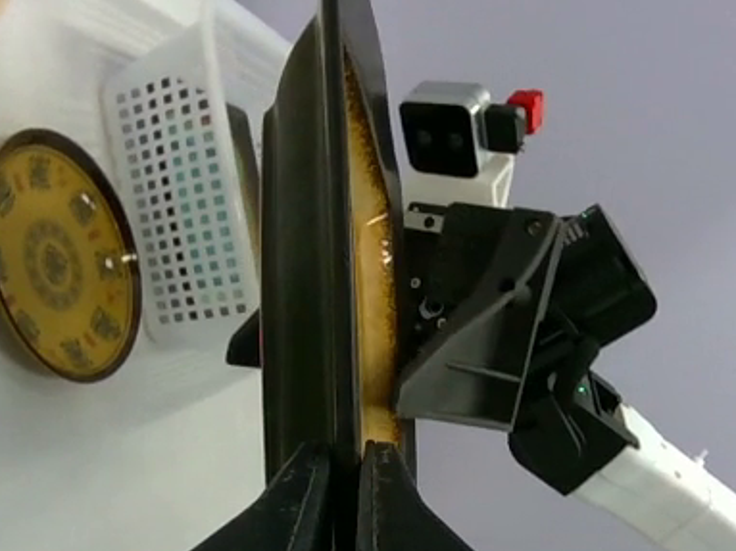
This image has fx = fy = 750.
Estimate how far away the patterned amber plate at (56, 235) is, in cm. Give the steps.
Real size ~ 14.6 cm
Edges: (29, 131), (91, 381)
Size in the image = sqrt((91 - 29)**2 + (381 - 131)**2) = 258 px
Depth = focal length * real size / size in the image = 750 * 14.6 / 258 = 42.4 cm
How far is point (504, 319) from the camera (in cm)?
32.3
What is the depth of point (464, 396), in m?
0.313
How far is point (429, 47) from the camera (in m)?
0.809
